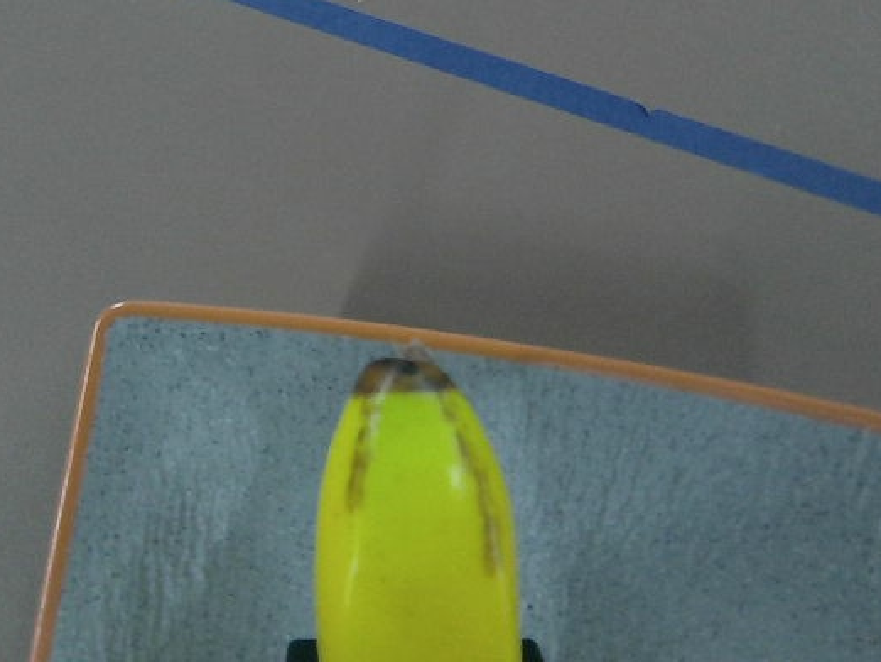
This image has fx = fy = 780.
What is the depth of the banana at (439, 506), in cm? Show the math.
Actual span ≈ 3.8 cm
Endpoints: (319, 506), (510, 506)
Span in pixels = 510 − 319 = 191 px
Distance = focal length × actual span / span in pixels = 780 × 3.8 / 191 = 15.5 cm
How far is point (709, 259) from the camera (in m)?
0.238
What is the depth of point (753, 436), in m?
0.177
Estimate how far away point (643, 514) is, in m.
0.185
